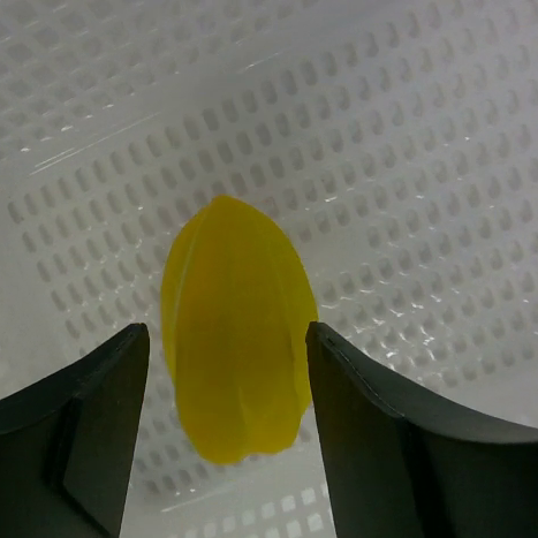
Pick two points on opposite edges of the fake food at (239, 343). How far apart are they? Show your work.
Real span ≈ 10.1 cm
Endpoints: (239, 201), (239, 461)
Apparent span = 461 - 201 = 260 px
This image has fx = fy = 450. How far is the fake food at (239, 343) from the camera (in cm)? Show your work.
Depth = focal length × real span / apparent span = 450 × 10.1 / 260 = 17.5 cm
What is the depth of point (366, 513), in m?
0.08
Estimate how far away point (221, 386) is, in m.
0.17
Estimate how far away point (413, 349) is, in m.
0.21
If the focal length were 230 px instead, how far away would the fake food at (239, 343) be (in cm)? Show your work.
Depth = focal length × real span / apparent span = 230 × 10.1 / 260 = 8.9 cm
